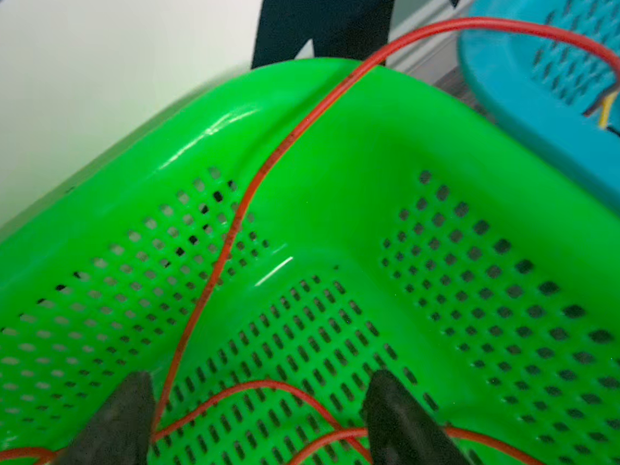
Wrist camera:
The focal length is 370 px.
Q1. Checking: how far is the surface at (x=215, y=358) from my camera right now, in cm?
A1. The camera is 18.0 centimeters from the surface at (x=215, y=358).

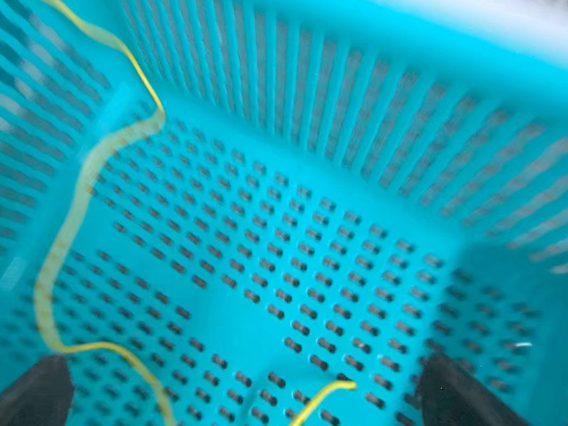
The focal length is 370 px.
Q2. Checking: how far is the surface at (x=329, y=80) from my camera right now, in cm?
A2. The camera is 15.3 centimeters from the surface at (x=329, y=80).

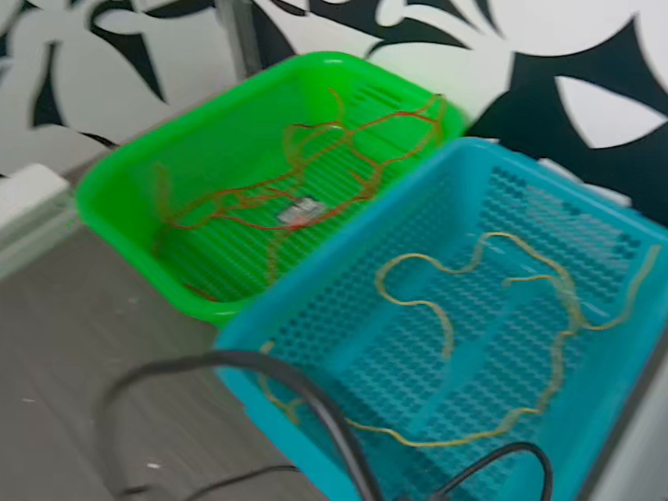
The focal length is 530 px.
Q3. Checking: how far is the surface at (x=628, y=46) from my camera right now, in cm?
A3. The camera is 44.8 centimeters from the surface at (x=628, y=46).

